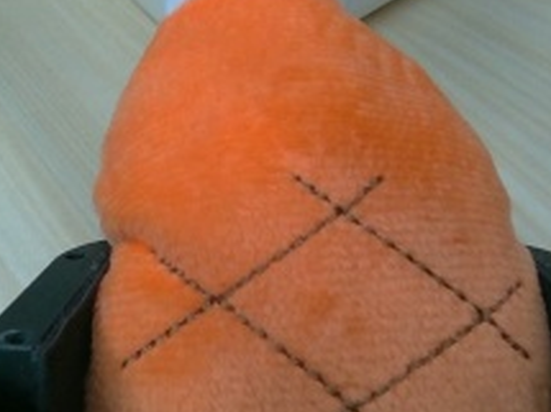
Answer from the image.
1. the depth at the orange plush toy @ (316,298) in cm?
6.7
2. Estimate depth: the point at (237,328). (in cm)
6.7
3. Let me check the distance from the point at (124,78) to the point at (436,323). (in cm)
19.7
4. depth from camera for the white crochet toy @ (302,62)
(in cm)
white crochet toy not visible
